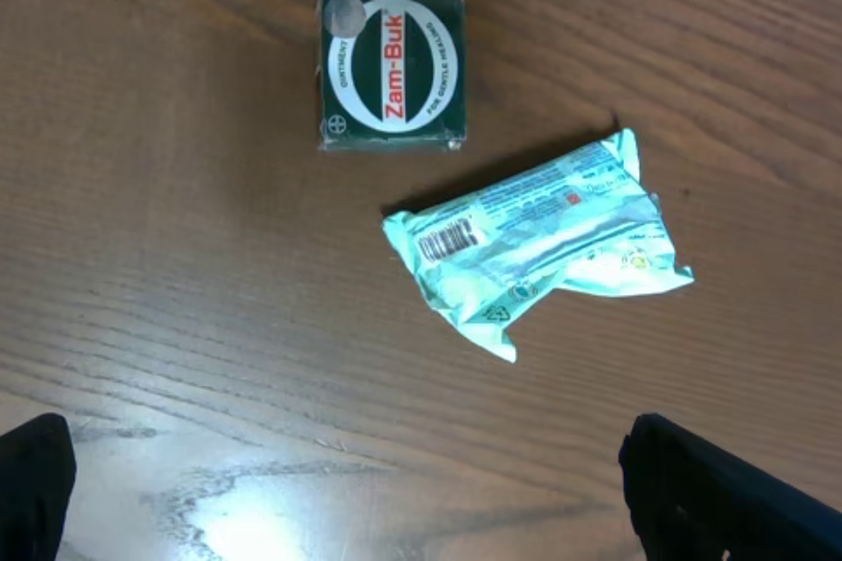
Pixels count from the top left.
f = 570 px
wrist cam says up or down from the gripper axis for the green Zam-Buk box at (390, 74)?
Camera frame says up.
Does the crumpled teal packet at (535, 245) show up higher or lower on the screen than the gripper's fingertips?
In the photo, the crumpled teal packet at (535, 245) appears higher than the gripper's fingertips.
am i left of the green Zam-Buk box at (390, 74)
Yep
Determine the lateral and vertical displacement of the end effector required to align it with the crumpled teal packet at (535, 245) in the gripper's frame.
You'd move 3.2 inches right and 1.3 inches down.
